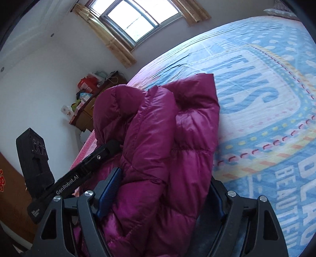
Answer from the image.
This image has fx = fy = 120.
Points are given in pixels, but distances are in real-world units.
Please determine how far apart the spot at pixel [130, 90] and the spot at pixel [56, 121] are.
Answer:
~78.4 inches
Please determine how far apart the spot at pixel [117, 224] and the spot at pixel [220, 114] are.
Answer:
~6.1 inches
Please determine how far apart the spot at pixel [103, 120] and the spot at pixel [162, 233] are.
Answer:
~5.2 inches
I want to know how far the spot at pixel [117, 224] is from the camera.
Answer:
~2.5 inches
